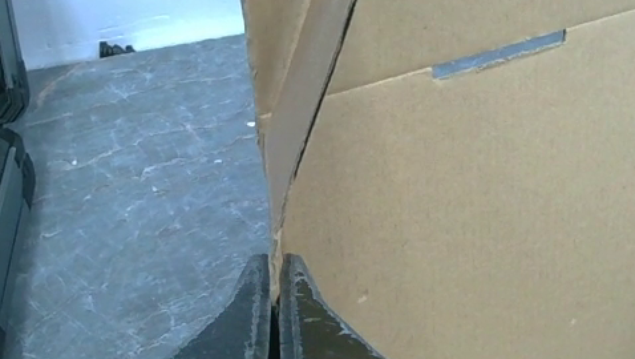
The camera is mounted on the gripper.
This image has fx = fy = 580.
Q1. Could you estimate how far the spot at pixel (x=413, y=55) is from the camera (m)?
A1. About 0.167 meters

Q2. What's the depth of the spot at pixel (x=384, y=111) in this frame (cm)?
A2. About 17.1 centimeters

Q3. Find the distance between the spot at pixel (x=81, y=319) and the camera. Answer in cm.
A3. About 37.6 centimeters

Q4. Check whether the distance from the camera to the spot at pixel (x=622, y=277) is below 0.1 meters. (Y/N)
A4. N

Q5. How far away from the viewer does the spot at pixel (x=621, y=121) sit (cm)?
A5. About 21.1 centimeters

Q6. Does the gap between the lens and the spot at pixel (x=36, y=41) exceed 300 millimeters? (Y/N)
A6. Y

